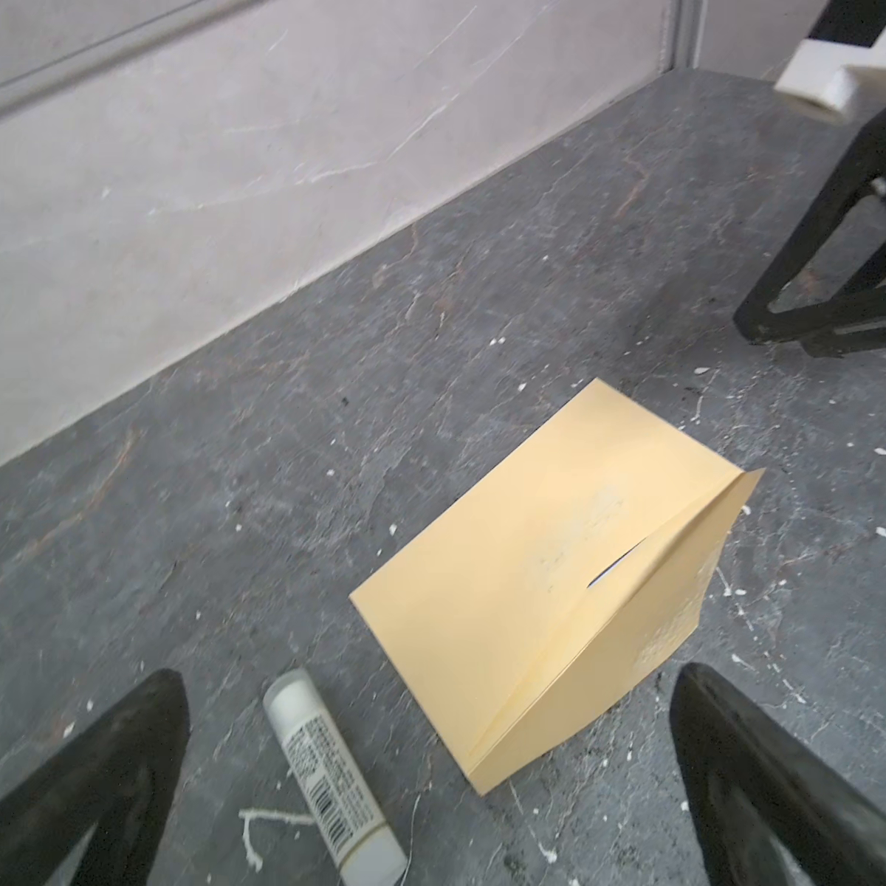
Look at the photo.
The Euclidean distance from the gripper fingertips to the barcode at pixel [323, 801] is 17.1cm.
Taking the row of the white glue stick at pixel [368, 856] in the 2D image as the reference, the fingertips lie above it.
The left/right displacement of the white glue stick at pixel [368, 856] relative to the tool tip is 2.4cm left.
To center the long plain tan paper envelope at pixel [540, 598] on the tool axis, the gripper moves 6.4cm right and 11.7cm down.
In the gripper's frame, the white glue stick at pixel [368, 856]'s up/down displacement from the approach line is 15.5cm down.
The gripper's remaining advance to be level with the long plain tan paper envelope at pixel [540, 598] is 14.1cm.
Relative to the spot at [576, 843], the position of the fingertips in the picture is higher.
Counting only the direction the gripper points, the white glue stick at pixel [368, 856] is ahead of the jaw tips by 4.6cm.
